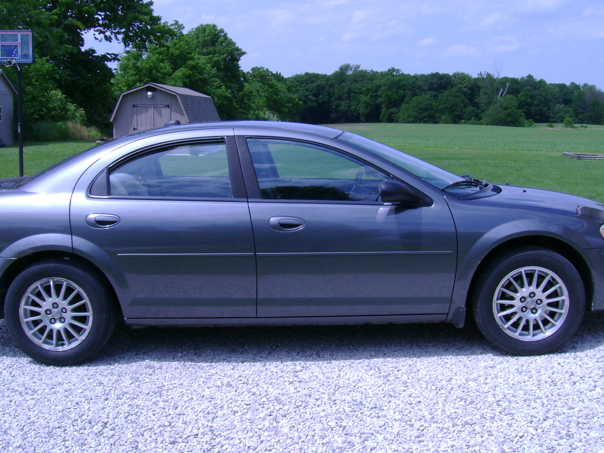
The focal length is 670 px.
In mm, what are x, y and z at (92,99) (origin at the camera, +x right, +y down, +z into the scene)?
(-15834, -9614, 50351)

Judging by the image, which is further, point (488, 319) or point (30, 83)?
point (30, 83)

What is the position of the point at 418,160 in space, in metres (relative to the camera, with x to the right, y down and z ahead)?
(0.92, -0.52, 5.20)

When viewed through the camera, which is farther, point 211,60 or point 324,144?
point 211,60

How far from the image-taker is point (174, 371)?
427cm

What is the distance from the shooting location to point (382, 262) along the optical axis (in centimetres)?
421

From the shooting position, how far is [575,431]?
3352mm

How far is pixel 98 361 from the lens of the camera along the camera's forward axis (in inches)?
176

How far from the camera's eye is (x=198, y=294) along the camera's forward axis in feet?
14.0

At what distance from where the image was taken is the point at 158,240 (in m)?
4.20

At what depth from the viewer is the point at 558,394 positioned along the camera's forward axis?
12.4 ft

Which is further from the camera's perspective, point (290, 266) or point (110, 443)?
point (290, 266)

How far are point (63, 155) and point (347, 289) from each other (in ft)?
78.6

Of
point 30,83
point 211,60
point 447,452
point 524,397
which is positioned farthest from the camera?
point 211,60

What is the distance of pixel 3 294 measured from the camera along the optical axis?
4393mm

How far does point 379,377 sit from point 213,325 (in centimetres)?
112

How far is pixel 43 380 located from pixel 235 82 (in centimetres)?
7275

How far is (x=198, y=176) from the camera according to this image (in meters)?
4.43

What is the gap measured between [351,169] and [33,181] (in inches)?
84.0

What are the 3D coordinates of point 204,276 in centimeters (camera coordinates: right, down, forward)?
(-61, 32, 423)

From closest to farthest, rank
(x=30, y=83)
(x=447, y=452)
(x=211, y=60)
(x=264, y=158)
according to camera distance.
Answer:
(x=447, y=452)
(x=264, y=158)
(x=30, y=83)
(x=211, y=60)

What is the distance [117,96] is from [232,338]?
49.7 m

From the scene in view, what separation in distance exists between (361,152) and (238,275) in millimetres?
1151
